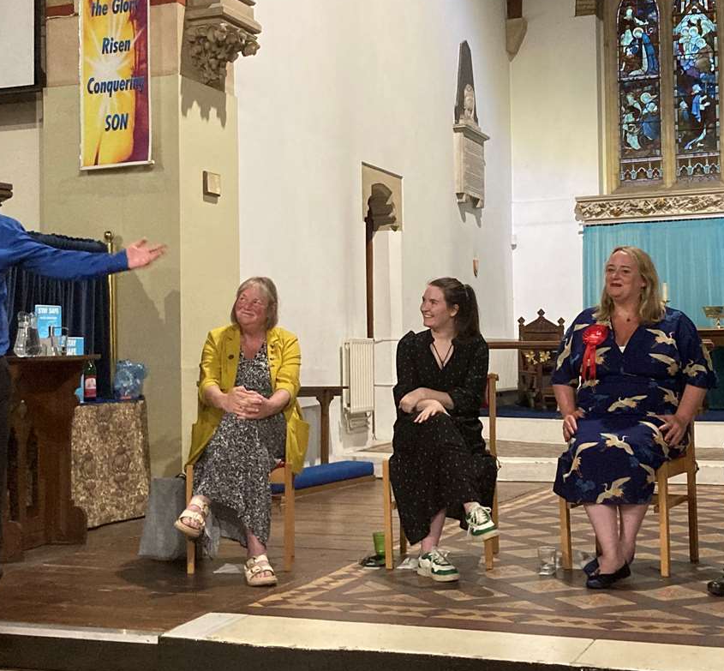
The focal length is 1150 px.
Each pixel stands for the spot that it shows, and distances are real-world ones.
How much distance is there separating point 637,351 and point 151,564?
2.14 m

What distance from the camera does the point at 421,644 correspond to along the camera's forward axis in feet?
10.4

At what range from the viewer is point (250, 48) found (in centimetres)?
670

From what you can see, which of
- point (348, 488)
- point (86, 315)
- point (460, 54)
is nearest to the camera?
point (86, 315)

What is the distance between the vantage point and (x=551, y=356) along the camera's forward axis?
1196 centimetres

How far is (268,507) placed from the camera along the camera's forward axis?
14.4 ft

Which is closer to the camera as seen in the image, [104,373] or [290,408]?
[290,408]

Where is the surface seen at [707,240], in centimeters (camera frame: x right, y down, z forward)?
(403, -111, 1331)

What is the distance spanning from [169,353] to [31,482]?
1.20m

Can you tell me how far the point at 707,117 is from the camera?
13.7 metres

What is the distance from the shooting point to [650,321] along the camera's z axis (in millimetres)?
4232

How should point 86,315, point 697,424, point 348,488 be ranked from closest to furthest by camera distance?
1. point 86,315
2. point 348,488
3. point 697,424

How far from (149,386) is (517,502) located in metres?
2.21

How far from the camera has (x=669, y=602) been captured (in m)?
3.75

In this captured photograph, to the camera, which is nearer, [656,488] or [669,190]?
[656,488]

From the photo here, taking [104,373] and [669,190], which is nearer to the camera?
[104,373]

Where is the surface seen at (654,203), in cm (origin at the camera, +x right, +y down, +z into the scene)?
(348, -157, 1359)

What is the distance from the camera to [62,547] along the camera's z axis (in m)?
5.25

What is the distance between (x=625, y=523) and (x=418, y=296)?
22.3ft

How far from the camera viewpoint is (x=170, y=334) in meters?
6.47

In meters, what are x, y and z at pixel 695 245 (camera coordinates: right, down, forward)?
(3.91, -1.05, 13.37)

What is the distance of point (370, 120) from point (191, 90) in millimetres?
3205

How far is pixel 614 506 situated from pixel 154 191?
138 inches
